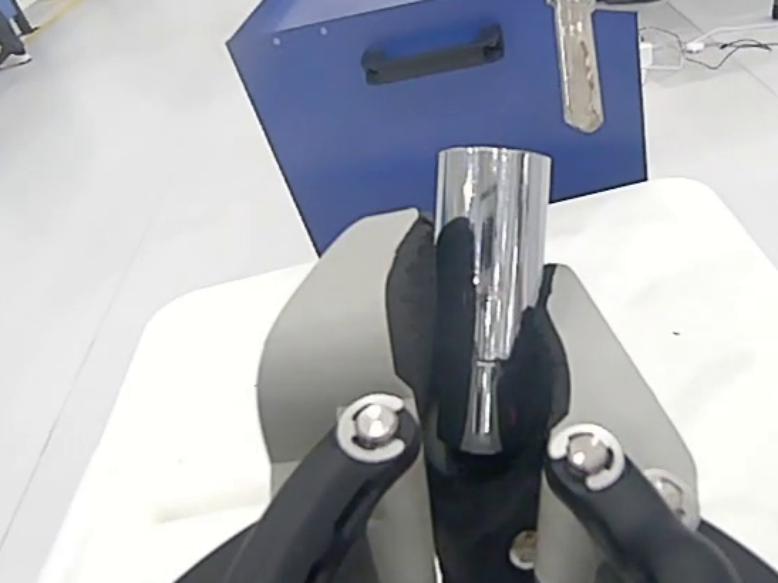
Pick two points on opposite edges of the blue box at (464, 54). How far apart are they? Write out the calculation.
Physical span ≈ 39.9 cm
Opposite edges: (252, 99), (635, 19)
Apparent span = √((635 − 252)² + (99 − 19)²) = 391 px
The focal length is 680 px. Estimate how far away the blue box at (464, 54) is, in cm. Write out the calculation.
Depth = focal length × physical span ÷ apparent span = 680 × 39.9 ÷ 391 = 69.4 cm
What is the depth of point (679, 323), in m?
0.555
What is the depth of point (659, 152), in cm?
195.0
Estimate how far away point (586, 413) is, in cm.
9.5
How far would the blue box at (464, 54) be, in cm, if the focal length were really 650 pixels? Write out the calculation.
Depth = focal length × physical span ÷ apparent span = 650 × 39.9 ÷ 391 = 66.3 cm
